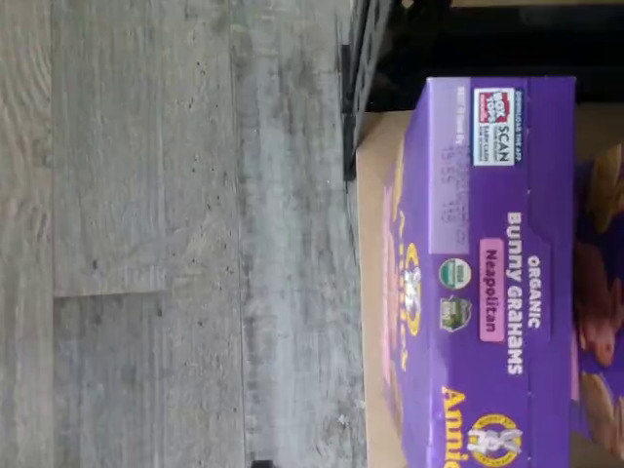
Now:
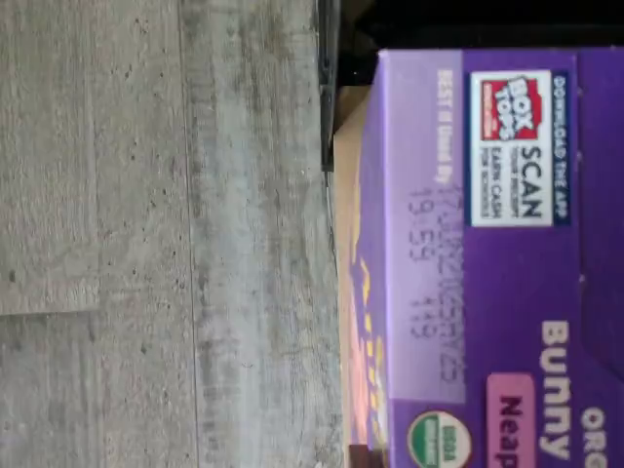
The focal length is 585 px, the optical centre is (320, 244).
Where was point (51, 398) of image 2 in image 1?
[124, 362]
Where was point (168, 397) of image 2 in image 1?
[219, 361]
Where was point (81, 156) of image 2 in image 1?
[152, 169]
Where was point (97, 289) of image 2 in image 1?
[163, 274]
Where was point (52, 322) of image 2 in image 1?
[126, 301]
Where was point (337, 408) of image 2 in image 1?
[356, 370]
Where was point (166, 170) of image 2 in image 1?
[219, 180]
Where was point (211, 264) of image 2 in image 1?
[254, 255]
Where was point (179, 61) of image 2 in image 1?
[231, 95]
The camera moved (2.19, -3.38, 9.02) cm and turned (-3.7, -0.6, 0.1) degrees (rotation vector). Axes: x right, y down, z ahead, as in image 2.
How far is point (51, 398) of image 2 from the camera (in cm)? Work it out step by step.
Same point in image 1: (124, 362)
Lens distortion: small
Corrected for the turn = (124, 362) rotated by (3.7, 0.6, -0.1) degrees = (133, 323)
Parallax in x = 133 - 51 = 82 px
Pixels from centre = 133 - 320 = -187 px
Depth = (focal length * move right - pixels from centre * move ahead) / parallax = (585 * 2.19 - (-187) * 9.02) / 82 = (1281.15 - (-1686.74)) / 82 = 2967.89 / 82 = 36.2 cm
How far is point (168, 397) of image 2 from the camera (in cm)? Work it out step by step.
Same point in image 1: (219, 361)
Lens distortion: small
Corrected for the turn = (219, 361) rotated by (3.7, 0.6, -0.1) degrees = (227, 322)
Parallax in y = 322 - 397 = -75 px
Pixels from centre = 322 - 244 = 78 px
Depth = (focal length * move down - pixels from centre * move ahead) / parallax = (585 * (-3.38) - 78 * 9.02) / (-75) = (-1977.3 - 703.56) / (-75) = -2680.86 / (-75) = 35.7 cm
